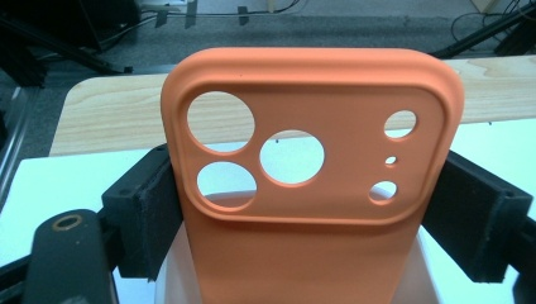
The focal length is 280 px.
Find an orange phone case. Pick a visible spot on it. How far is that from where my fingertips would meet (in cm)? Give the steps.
Where the fingertips would meet: pixel (292, 156), depth ≈ 11.2 cm
Orange phone case: pixel (310, 245), depth ≈ 8.9 cm
Forward = object depth − fingertip depth = 8.9 − 11.2 = -2.3 cm
Right of the fingertips ≈ 0.4 cm
Down from the fingertips ≈ 2.8 cm
Total distance = √(forward² + right² + down²) = √((-2.3)² + 0.4² + 2.8²) = 3.6 cm
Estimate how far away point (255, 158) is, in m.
0.077
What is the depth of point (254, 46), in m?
1.304
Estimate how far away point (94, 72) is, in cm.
117.0
